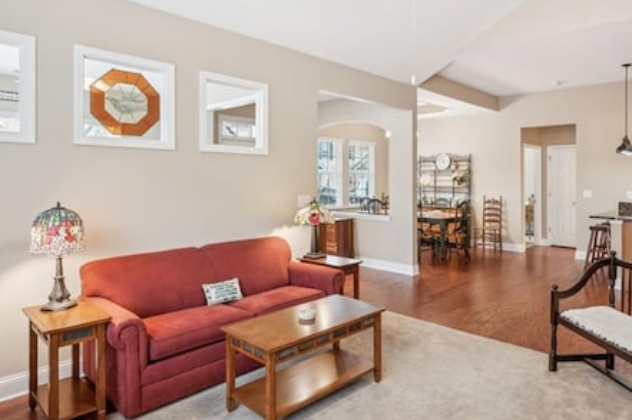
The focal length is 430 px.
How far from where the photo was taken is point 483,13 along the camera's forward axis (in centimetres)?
456

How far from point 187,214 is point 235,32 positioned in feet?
5.68

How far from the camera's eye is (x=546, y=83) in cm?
678

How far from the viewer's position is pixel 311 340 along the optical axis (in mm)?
2614

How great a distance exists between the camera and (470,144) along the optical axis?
28.0ft

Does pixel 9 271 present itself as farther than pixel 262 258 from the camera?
No

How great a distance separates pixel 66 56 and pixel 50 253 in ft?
4.55

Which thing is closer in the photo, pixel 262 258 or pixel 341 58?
pixel 262 258

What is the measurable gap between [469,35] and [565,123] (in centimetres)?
343

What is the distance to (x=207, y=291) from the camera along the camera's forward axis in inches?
140

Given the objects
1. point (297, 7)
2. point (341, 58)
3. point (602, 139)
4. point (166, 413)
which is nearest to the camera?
point (166, 413)

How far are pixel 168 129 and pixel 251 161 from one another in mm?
855

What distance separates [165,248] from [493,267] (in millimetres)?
4948

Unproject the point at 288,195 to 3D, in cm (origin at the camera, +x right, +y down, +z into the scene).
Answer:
(-27, -16, 465)

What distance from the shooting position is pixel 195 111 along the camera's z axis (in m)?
3.85

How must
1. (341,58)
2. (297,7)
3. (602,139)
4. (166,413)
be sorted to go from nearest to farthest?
(166,413), (297,7), (341,58), (602,139)

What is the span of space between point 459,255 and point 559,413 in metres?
5.24

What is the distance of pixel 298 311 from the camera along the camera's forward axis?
2.96 m

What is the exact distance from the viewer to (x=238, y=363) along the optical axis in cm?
320

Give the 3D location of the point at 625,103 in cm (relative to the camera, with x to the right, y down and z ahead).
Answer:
(501, -171, 636)

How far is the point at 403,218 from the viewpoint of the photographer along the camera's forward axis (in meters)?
6.19

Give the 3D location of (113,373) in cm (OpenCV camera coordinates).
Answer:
(-119, 97, 282)
